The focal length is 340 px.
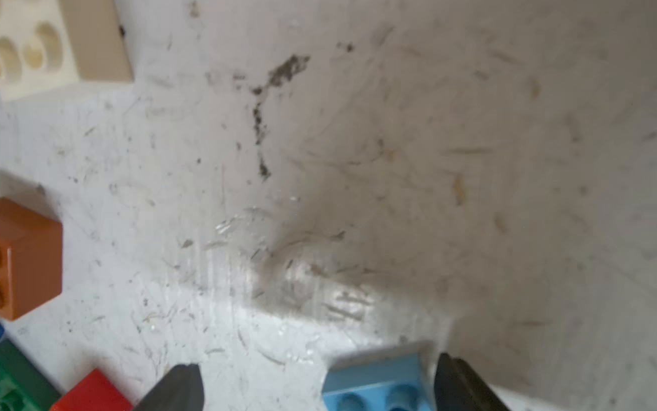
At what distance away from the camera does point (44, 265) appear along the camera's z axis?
126mm

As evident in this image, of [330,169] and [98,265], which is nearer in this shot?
[330,169]

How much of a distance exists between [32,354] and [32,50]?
0.448 feet

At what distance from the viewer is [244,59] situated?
0.10 meters

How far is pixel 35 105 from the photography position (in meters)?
0.12

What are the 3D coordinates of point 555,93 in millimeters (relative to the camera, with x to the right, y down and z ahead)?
(56, -26, 86)

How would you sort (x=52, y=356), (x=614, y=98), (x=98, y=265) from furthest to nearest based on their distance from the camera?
(x=52, y=356) > (x=98, y=265) > (x=614, y=98)

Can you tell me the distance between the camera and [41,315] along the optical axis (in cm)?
14.5

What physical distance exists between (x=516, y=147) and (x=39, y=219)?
16.8cm

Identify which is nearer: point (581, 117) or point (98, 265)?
point (581, 117)

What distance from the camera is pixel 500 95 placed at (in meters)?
0.09

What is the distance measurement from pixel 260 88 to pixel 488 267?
0.08 meters

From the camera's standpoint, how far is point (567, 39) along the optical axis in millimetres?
82

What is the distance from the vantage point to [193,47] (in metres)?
0.10

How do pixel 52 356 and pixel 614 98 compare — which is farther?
pixel 52 356

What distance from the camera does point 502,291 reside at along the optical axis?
0.10m

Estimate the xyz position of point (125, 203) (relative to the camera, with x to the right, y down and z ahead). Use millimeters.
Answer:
(-74, -1, 119)

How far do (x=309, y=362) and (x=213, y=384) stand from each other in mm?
43

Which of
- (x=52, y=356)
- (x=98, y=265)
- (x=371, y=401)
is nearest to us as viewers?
(x=371, y=401)

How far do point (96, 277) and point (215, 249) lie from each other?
57mm

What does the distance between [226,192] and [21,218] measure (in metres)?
0.09

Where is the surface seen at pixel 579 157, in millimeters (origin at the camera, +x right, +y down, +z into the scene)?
(63, -12, 88)

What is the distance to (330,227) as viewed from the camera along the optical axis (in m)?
0.11
